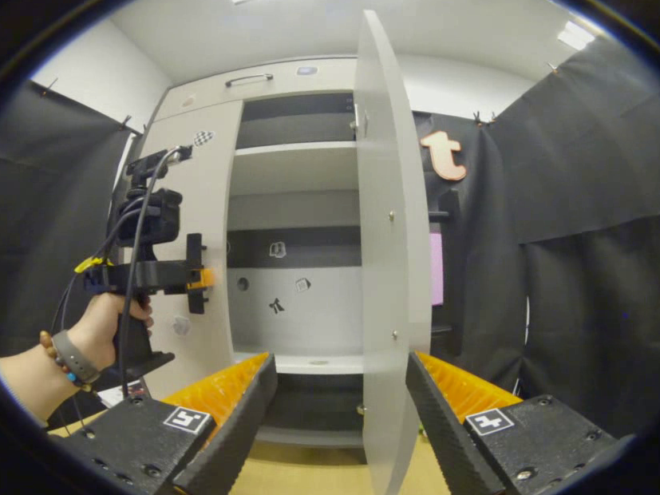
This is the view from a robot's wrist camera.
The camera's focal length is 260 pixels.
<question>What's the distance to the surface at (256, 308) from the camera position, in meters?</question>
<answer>roughly 0.676 meters</answer>
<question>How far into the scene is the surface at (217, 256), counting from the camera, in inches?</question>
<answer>roughly 15.8 inches</answer>
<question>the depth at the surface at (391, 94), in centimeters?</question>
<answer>roughly 16.2 centimeters</answer>
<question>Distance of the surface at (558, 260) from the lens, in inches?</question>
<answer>roughly 26.0 inches</answer>
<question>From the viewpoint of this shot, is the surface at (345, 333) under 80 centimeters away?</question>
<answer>yes</answer>
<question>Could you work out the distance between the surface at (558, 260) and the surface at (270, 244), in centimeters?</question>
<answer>roughly 100.3 centimeters</answer>
